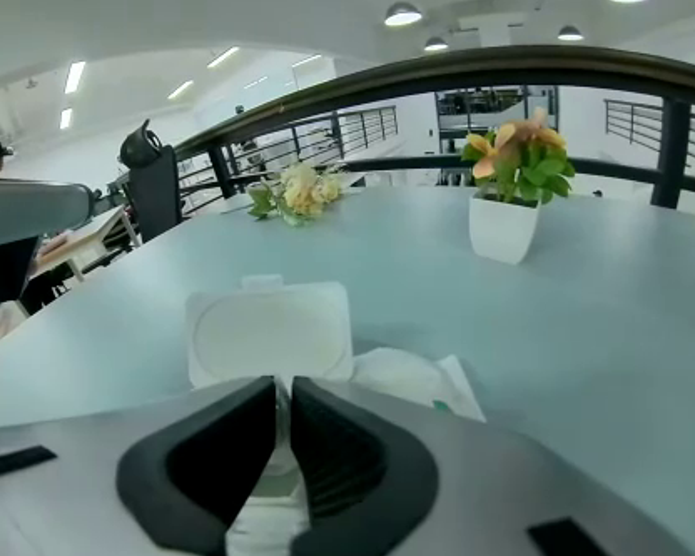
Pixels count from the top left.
- Tell me the distance from the viewpoint to the spot at 279,111. Give it in meters.
- About 0.624 metres.
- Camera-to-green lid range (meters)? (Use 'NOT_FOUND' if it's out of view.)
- NOT_FOUND
- At what distance from the camera does the spot at 371,232 appear (meters)?
- About 0.358 metres.
